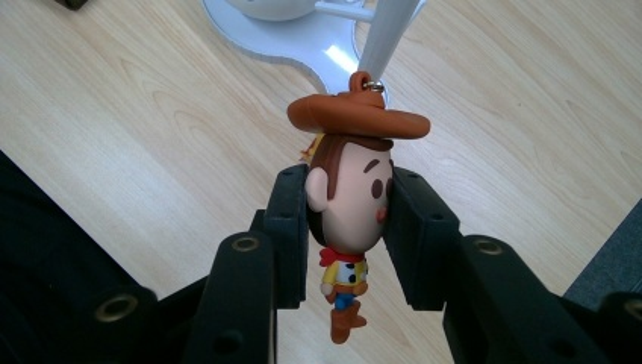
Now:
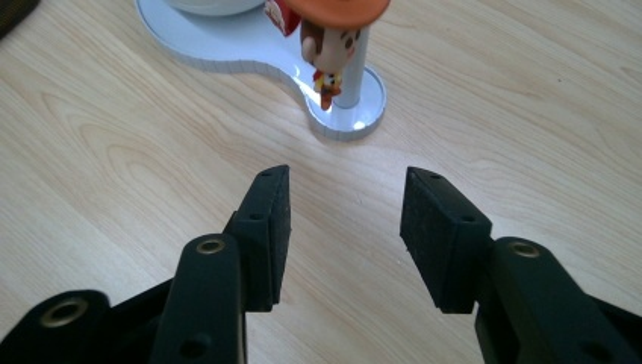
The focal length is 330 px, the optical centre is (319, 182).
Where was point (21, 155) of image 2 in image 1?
[109, 110]
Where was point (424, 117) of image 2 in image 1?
hidden
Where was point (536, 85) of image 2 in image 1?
[501, 106]
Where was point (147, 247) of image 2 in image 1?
[205, 191]
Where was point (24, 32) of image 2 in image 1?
[103, 0]
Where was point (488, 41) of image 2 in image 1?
[475, 64]
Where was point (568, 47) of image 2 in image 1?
[533, 78]
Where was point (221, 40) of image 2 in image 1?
[268, 36]
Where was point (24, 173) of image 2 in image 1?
[113, 125]
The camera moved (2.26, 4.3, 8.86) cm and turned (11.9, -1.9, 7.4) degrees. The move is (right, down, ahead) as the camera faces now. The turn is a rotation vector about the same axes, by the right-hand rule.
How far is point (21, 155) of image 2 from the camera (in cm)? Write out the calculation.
In image 1: (109, 110)
Lens distortion: small
Without the rotation = (109, 110) rotated by (-11.9, 1.9, -7.4) degrees = (124, 206)
Shift in x = 124 - 21 = 103 px
Pixels from centre = 124 - 319 = -195 px
Depth = (focal length * move right - pixels from centre * move ahead) / shift = (330 * 2.26 - (-195) * 8.86) / 103 = (745.8 - (-1727.7)) / 103 = 2473.5 / 103 = 24.0 cm
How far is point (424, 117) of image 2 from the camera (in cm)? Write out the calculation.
In image 1: hidden, so can't triangulate
Estimated depth: about 24.6 cm
